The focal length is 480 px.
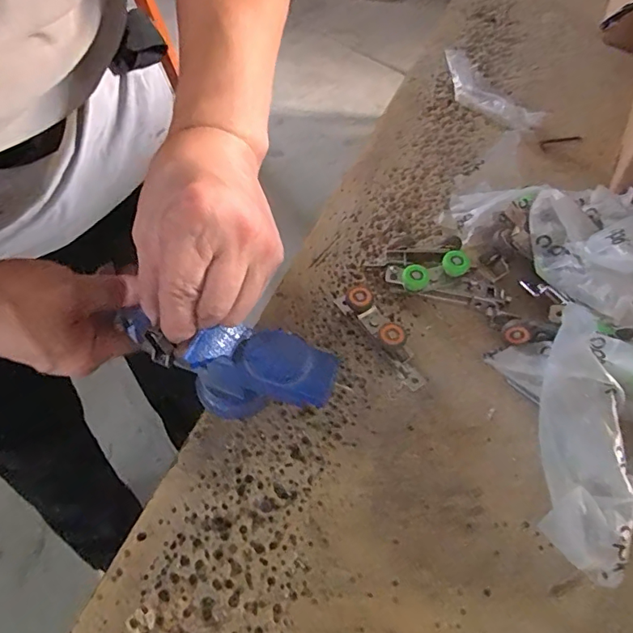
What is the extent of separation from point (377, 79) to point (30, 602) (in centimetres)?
196.6

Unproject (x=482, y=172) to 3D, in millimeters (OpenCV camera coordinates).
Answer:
(171, -148, 495)

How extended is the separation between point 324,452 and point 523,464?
0.467ft

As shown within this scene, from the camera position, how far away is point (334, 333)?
1.320 feet

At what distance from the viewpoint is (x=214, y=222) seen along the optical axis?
0.238 m

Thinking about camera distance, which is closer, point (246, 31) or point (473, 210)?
point (246, 31)

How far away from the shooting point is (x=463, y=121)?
1.847 ft

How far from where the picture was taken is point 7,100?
0.258 meters

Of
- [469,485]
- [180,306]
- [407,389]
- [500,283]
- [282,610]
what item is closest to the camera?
[180,306]

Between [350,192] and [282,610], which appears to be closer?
[282,610]

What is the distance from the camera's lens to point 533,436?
1.151 ft

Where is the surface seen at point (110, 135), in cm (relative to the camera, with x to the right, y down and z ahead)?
(-17.8, -15.6, 41.4)

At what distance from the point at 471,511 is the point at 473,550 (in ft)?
0.079

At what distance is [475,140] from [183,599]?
523 mm

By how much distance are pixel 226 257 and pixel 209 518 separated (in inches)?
7.16

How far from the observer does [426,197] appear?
0.496 m

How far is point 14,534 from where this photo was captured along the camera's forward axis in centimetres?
105.9

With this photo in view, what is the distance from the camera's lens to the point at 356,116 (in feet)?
5.825

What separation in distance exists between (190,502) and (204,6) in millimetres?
309

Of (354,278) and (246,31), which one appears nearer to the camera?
(246,31)

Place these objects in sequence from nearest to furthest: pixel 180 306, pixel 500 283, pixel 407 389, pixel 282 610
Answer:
pixel 180 306 < pixel 282 610 < pixel 407 389 < pixel 500 283

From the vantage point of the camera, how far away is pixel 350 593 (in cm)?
29.8

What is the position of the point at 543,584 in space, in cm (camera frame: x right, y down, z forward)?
(14.5, 17.1, 30.7)
